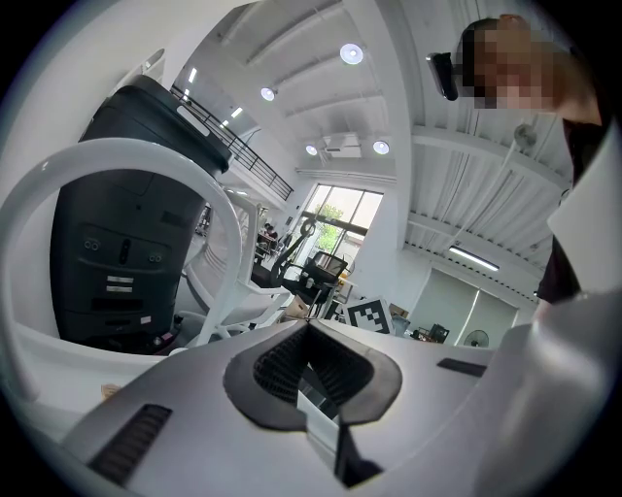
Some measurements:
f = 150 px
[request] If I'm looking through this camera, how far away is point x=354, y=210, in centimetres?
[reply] 475.7 cm
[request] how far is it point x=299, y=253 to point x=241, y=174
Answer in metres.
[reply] 3.450 m
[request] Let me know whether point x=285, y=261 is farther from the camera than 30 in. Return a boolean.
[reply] true
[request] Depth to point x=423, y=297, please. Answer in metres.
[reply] 3.163 m
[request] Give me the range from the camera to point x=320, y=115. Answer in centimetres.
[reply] 353.4 cm
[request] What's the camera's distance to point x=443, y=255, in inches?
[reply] 115.6 in
